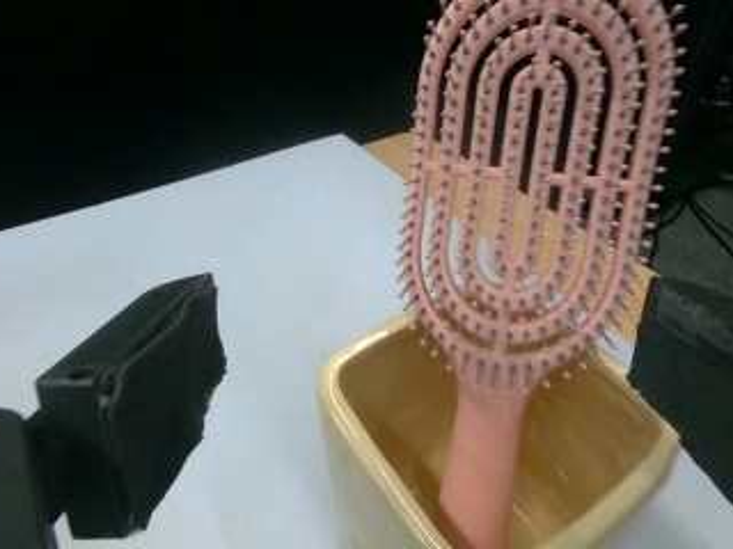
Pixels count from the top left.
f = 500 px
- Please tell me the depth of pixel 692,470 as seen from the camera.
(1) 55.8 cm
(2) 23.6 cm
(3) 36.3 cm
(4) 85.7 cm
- 2
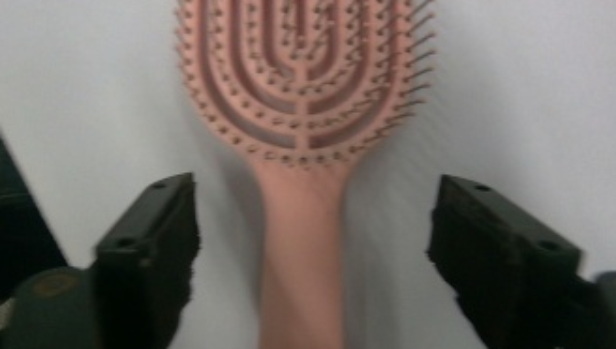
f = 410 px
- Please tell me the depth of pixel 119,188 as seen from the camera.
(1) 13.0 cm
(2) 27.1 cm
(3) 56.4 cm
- 1
